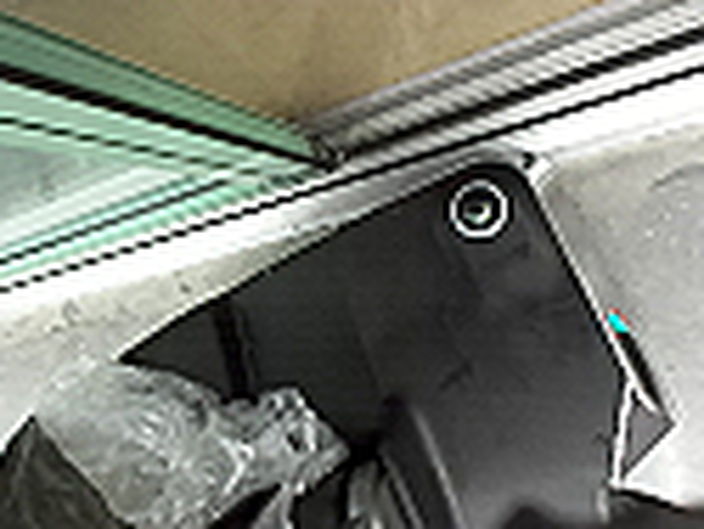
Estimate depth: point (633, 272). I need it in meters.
The camera is 0.652 meters from point (633, 272).
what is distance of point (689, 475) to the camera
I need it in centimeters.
I'd say 66.1 centimeters.
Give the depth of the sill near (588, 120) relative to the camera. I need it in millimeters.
About 664 millimeters from the camera.
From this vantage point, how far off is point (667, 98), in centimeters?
Roughly 62.3 centimeters from the viewpoint.
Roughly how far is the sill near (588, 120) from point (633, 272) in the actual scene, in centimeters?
Looks like 21.3 centimeters.
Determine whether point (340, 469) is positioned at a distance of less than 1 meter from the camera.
Yep
